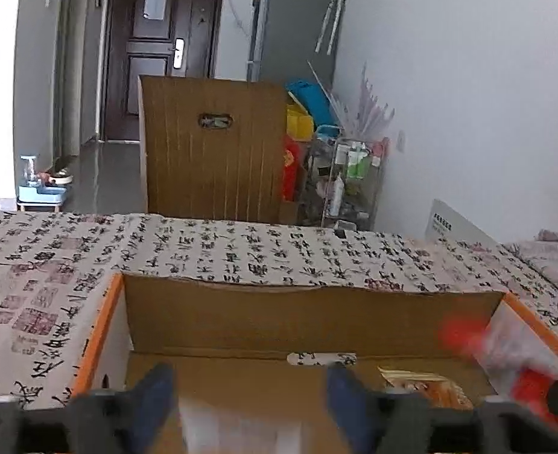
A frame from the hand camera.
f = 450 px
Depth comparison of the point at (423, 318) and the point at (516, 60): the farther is the point at (516, 60).
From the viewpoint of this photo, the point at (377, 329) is 0.35 m away.
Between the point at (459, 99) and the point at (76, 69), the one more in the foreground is the point at (459, 99).
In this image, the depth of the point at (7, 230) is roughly 0.50 m.
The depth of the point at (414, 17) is 1.79 m.
